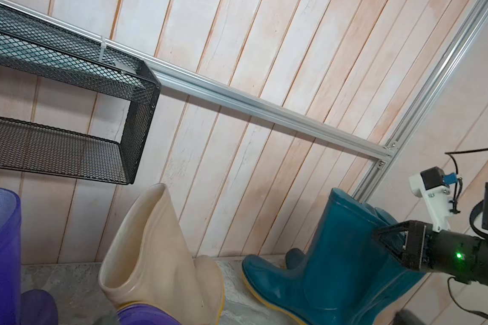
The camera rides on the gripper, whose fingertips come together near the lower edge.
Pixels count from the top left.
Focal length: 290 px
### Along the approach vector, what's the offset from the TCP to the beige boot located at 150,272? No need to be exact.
The beige boot located at 150,272: 16cm.

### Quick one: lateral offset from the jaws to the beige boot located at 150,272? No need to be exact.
11cm to the left to line up with the beige boot located at 150,272.

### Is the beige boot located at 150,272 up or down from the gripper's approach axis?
To aim directly at the beige boot located at 150,272, the end effector must shift, in its own frame, down.

